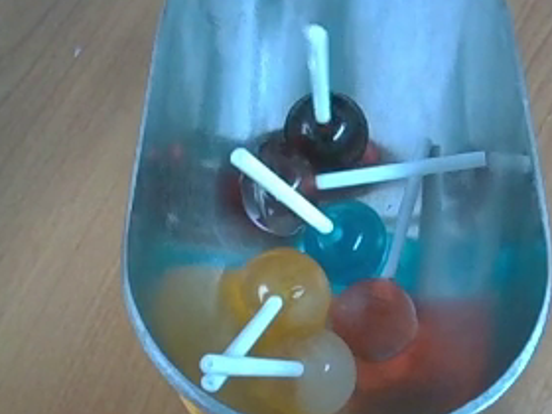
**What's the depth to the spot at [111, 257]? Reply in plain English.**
The camera sees the spot at [111, 257] at a depth of 30.6 centimeters.

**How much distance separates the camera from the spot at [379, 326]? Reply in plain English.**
The camera is separated from the spot at [379, 326] by 11.3 centimeters.

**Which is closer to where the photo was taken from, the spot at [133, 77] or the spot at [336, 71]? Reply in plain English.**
Out of the spot at [133, 77] and the spot at [336, 71], closest to the camera is the spot at [336, 71].

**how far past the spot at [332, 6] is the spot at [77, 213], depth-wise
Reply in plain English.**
The range offset of the spot at [77, 213] beyond the spot at [332, 6] is 17.0 centimeters.

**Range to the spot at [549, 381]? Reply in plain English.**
The estimated depth of the spot at [549, 381] from the camera is 29.1 centimeters.

